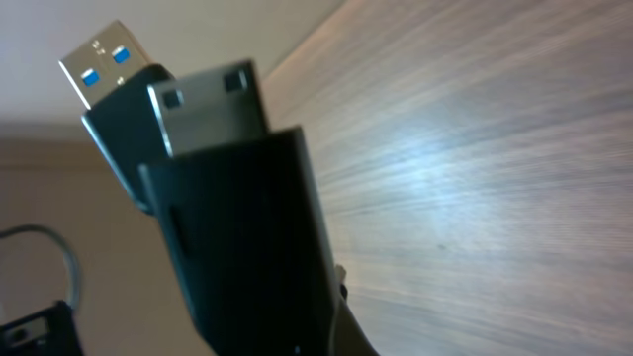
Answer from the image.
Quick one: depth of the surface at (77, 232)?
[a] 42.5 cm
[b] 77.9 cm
b
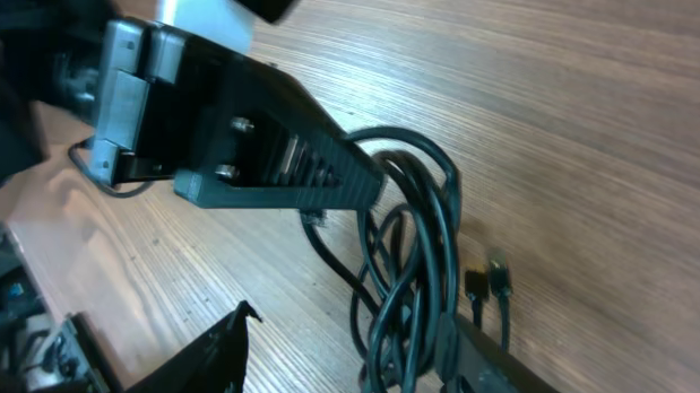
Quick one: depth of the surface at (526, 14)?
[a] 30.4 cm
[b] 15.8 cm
a
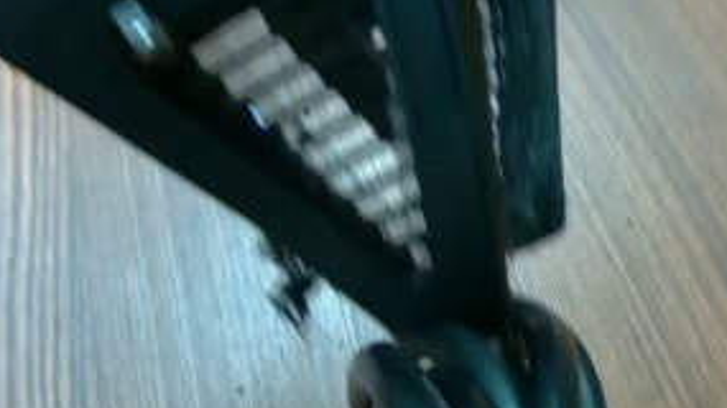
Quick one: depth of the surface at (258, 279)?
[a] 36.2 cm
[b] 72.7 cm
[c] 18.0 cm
a
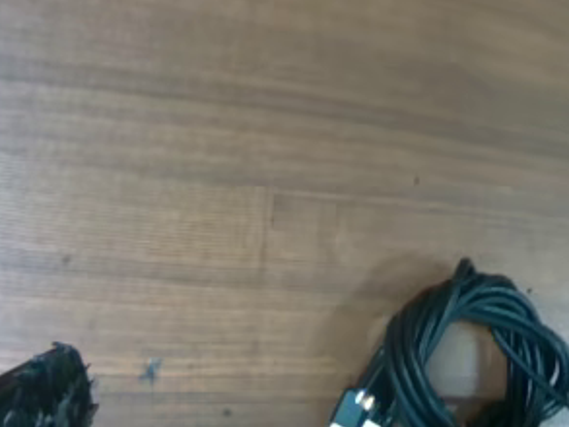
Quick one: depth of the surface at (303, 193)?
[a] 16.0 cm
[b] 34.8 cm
b
